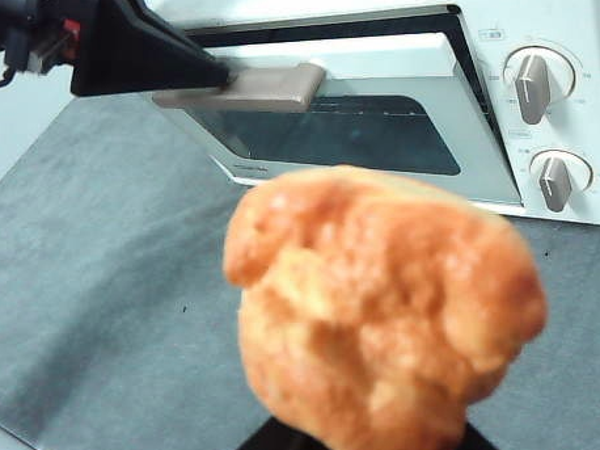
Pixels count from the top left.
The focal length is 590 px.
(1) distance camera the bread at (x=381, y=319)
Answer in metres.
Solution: about 0.081 metres
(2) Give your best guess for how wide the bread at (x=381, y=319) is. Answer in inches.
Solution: about 1.8 inches
